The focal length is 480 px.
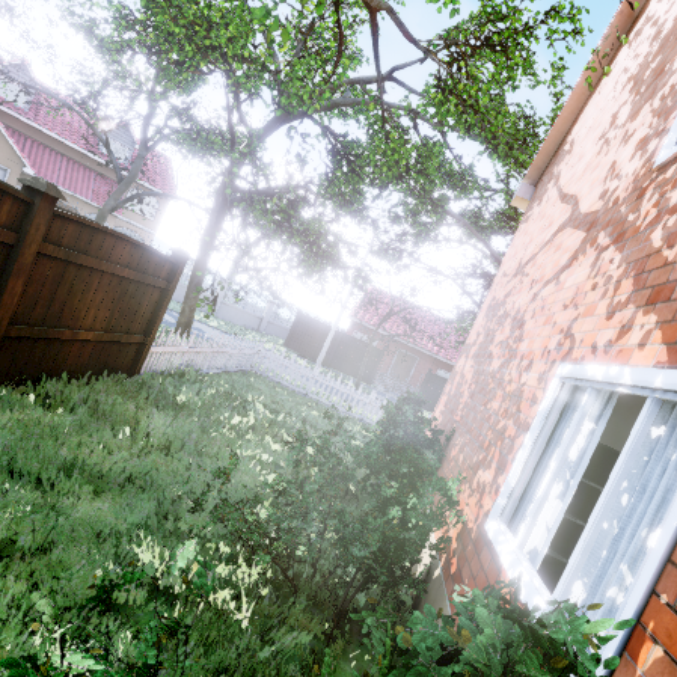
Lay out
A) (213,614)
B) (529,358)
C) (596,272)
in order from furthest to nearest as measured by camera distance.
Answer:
(529,358)
(596,272)
(213,614)

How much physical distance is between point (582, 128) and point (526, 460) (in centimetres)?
634

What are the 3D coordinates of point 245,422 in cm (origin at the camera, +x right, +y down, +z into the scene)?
(-163, 156, 878)

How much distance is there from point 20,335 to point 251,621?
4474 mm

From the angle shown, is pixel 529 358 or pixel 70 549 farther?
pixel 529 358

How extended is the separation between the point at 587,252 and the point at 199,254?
14704 mm

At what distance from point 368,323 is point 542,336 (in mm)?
31554

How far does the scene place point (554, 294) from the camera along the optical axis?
187 inches

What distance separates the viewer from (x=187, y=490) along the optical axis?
223 inches

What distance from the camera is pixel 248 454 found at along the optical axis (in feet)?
23.8

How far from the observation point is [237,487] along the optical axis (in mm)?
5927

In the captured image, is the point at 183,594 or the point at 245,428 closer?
the point at 183,594

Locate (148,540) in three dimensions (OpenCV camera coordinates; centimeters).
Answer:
(-156, 170, 408)

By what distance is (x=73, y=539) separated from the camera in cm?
360

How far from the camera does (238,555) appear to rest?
14.6 feet

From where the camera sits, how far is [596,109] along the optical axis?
7.12 meters

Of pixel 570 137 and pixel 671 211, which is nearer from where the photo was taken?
pixel 671 211

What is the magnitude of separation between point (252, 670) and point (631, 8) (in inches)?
370

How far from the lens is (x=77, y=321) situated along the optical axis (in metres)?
7.07

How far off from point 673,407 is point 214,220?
53.5ft

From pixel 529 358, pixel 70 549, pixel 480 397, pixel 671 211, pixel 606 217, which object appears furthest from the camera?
pixel 480 397

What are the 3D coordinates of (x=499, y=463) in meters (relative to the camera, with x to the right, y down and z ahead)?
(1.41, 1.10, 3.98)

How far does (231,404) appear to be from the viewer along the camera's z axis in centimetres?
919
